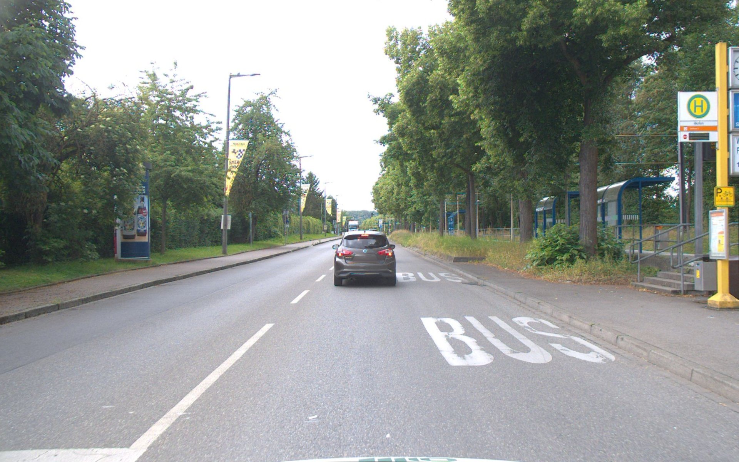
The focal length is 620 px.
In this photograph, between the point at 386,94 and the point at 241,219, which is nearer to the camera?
the point at 386,94

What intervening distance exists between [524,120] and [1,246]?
18108 mm

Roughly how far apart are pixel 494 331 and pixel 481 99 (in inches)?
400

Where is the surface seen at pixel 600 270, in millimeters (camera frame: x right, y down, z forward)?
(6246, 1145, 17234)

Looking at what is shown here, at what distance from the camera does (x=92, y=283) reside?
18557 millimetres

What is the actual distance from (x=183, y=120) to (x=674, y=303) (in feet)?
82.4

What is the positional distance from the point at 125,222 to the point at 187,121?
717 centimetres

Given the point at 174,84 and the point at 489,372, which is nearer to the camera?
the point at 489,372

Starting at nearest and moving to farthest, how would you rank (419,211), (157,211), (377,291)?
(377,291), (157,211), (419,211)

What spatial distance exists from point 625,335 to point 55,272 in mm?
17627

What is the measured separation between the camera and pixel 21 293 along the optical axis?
15737 millimetres

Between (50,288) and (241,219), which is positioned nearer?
(50,288)

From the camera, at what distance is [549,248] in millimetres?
19191

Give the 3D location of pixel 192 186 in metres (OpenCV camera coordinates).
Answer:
(-8.99, -1.93, 30.55)

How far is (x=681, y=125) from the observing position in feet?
38.4

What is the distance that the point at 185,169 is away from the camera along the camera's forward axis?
28.4 metres

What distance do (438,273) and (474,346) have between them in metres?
14.5

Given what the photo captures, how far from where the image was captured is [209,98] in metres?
33.4

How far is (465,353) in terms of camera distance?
797 cm

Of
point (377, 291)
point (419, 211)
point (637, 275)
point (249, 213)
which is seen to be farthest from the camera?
point (419, 211)

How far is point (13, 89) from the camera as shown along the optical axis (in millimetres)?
12170

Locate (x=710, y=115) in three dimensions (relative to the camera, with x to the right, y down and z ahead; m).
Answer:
(6.36, -2.02, 11.79)

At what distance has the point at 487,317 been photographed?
11.0 metres
